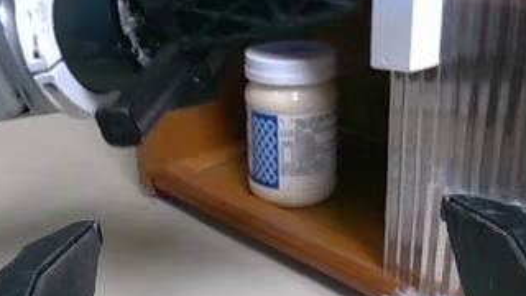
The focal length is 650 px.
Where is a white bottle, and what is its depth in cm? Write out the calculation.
Location: (291, 125)
Edges: (247, 124), (336, 124)
Apparent span = 336 - 247 = 89 px
Actual span: about 5.0 cm
Depth = focal length * actual span / apparent span = 650 * 5.0 / 89 = 36.5 cm
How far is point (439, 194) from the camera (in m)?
0.262
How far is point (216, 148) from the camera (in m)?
0.478
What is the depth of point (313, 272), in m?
0.355
